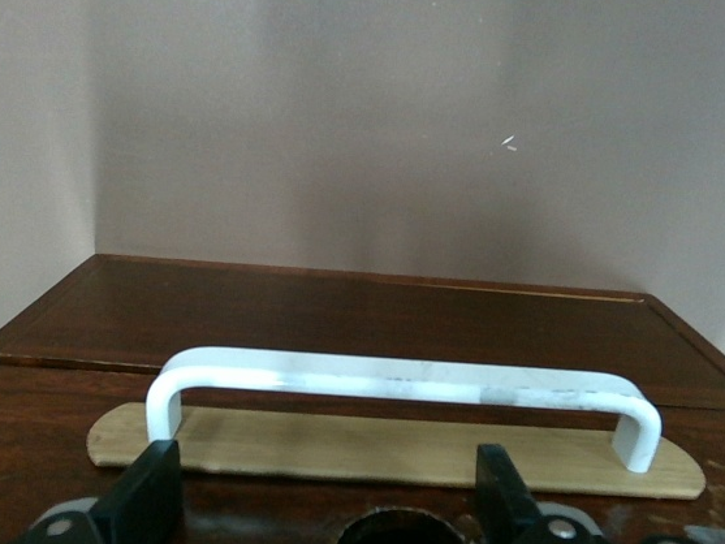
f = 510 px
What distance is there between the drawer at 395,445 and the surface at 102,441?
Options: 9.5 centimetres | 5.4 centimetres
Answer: 9.5 centimetres
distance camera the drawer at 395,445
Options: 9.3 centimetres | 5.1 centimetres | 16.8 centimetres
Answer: 16.8 centimetres
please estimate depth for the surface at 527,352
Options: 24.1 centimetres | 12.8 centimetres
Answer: 24.1 centimetres
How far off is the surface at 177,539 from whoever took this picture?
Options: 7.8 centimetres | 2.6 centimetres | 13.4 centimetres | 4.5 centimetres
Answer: 13.4 centimetres
